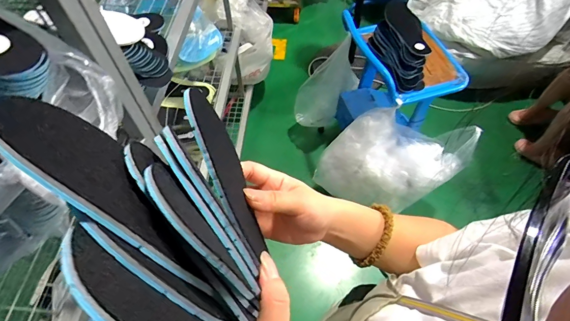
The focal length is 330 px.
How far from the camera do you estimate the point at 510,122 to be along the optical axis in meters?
1.694

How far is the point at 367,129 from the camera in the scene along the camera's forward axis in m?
1.117

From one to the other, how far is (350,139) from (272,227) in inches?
33.58

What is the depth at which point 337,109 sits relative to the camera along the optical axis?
1499 millimetres

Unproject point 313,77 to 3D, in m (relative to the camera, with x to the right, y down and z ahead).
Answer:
(0.118, -0.346, 1.391)

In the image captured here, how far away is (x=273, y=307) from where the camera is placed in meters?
0.205

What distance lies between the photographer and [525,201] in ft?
4.640

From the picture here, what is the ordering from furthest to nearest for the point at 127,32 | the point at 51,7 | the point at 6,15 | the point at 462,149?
1. the point at 462,149
2. the point at 127,32
3. the point at 6,15
4. the point at 51,7

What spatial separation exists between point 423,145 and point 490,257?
0.999 meters

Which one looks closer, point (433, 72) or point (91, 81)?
point (91, 81)

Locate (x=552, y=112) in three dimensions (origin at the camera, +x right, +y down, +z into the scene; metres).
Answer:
(1.291, -0.234, 1.608)

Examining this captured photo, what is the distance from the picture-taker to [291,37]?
2.069 meters

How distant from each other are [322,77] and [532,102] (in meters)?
1.144

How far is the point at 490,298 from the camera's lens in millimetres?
229

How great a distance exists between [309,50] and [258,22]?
31.25 inches

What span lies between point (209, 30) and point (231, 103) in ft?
1.741

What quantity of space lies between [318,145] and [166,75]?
1.141 meters

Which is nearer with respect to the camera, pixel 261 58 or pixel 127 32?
pixel 127 32

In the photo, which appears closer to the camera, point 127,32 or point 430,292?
point 430,292

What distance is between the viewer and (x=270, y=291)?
209 mm

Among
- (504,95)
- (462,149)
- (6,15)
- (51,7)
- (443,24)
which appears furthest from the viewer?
(504,95)

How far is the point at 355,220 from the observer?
35.2 cm

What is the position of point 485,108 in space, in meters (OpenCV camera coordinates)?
(1.045, -0.270, 1.734)
